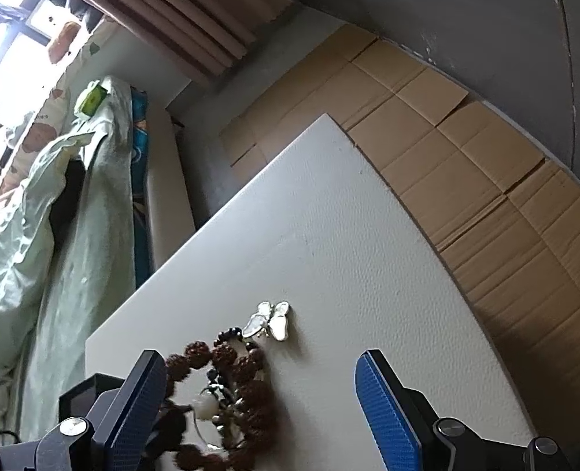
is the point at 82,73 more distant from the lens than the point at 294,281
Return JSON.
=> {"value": true}
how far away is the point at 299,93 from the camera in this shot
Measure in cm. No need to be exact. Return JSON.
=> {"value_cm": 114}
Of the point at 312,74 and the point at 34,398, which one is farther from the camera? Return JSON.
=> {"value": "point at 312,74"}
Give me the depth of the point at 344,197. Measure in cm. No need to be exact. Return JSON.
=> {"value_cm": 25}
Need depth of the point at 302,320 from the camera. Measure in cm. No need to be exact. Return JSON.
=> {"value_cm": 24}
